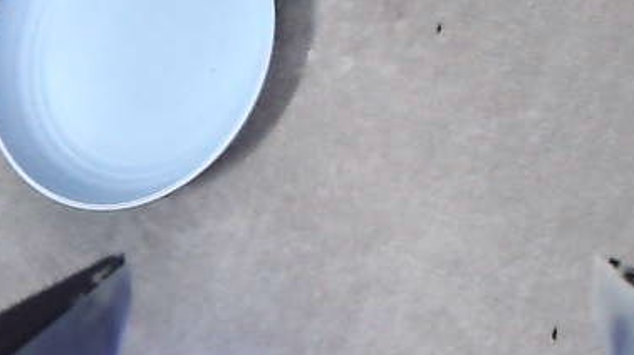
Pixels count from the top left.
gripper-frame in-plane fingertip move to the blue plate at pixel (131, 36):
left by 15.1 centimeters and down by 4.3 centimeters
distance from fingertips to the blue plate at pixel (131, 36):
37.6 centimeters
